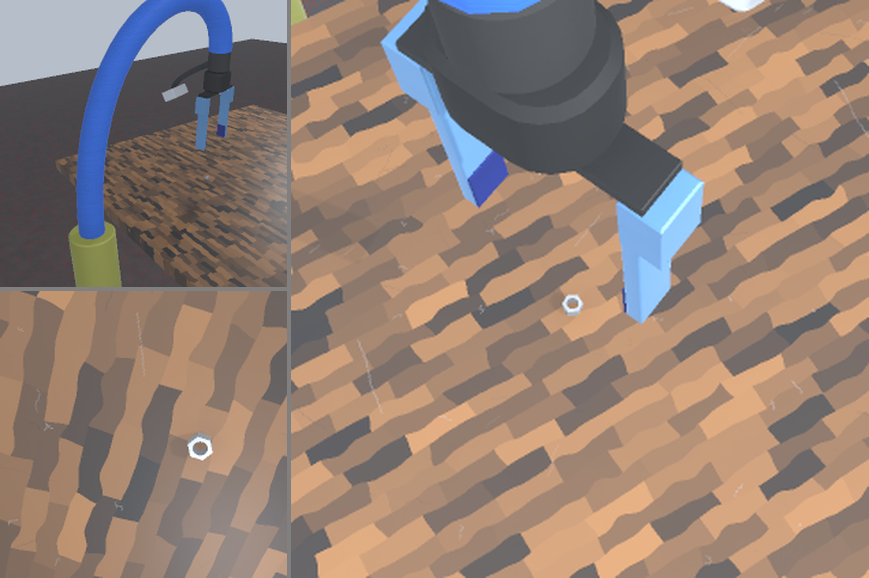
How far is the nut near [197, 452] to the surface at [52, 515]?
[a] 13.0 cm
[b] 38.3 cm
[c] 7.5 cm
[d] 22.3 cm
[c] 7.5 cm
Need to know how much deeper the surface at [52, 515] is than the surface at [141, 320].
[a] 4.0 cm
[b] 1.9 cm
[a] 4.0 cm
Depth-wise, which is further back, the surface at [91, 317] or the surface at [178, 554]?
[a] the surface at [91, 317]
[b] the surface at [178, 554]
[b] the surface at [178, 554]
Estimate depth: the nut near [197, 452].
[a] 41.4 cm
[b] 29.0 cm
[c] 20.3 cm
[c] 20.3 cm
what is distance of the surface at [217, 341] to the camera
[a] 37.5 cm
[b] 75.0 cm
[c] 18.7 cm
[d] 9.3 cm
[c] 18.7 cm
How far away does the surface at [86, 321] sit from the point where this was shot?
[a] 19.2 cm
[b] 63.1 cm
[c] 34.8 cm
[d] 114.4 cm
[a] 19.2 cm
